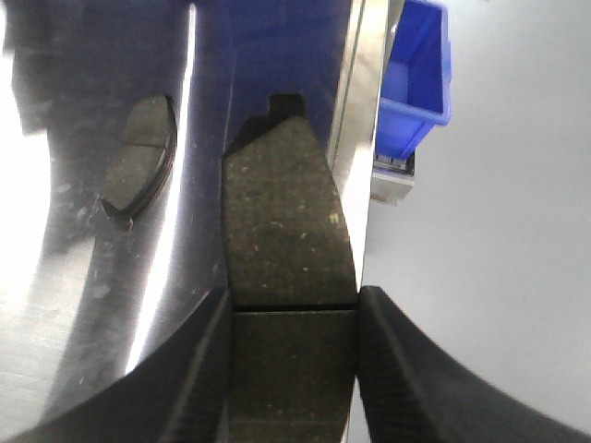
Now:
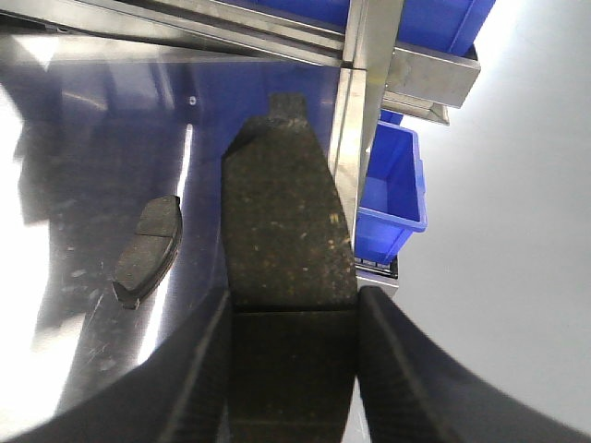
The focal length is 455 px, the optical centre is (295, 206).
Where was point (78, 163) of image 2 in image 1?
[54, 56]
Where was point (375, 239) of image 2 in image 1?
[393, 134]
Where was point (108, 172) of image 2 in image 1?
[88, 66]
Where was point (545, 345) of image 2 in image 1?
[559, 239]
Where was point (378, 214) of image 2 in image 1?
[398, 107]
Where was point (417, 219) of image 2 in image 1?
[441, 110]
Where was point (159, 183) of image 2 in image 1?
[148, 80]
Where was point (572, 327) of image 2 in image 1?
[590, 221]
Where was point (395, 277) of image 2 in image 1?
[411, 173]
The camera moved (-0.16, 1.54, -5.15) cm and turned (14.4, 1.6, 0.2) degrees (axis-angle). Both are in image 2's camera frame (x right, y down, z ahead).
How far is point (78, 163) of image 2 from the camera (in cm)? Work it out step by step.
Match in image 1: (54, 56)
Lens distortion: small
Without the rotation = (54, 56) rotated by (-14.4, -1.6, -0.2) degrees = (49, 175)
Parallax in x = 49 − 78 = -29 px
Pixels from centre = 49 − 295 = -246 px
Depth = (focal length × move right − pixels from centre × move ahead) ÷ parallax = (455 × (-0.16) − (-246) × (-5.15)) ÷ (-29) = (-72.8 − 1266.9) ÷ (-29) = -1339.7 ÷ (-29) = 46.2 cm
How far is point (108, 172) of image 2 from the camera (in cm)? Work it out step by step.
Match in image 1: (88, 66)
Lens distortion: small
Without the rotation = (88, 66) rotated by (-14.4, -1.6, -0.2) degrees = (82, 184)
Parallax in x = 82 − 108 = -26 px
Pixels from centre = 82 − 295 = -213 px
Depth = (focal length × move right − pixels from centre × move ahead) ÷ parallax = (455 × (-0.16) − (-213) × (-5.15)) ÷ (-26) = (-72.8 − 1096.95) ÷ (-26) = -1169.75 ÷ (-26) = 45.0 cm
